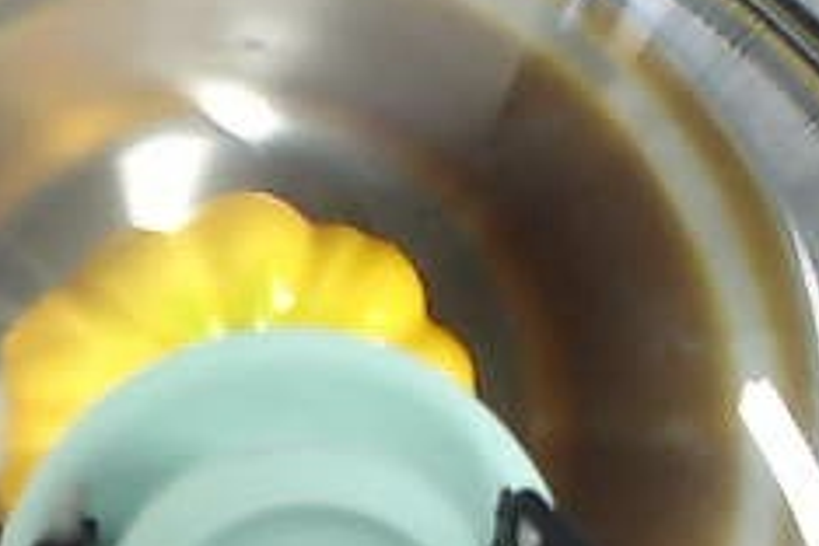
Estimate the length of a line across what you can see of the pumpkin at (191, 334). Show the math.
Physical size ≈ 5.0 cm
Opposite edges: (1, 383), (418, 277)
Size in the image = sqrt((418 - 1)^2 + (383 - 277)^2) = 430 px
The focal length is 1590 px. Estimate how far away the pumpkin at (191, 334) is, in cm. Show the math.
Distance from the camera = focal length * physical size / size in the image = 1590 * 5.0 / 430 = 18.5 cm
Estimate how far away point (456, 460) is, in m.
0.12
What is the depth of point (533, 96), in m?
0.17
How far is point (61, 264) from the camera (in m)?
0.18
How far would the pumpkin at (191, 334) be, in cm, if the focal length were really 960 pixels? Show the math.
Distance from the camera = focal length * physical size / size in the image = 960 * 5.0 / 430 = 11.2 cm
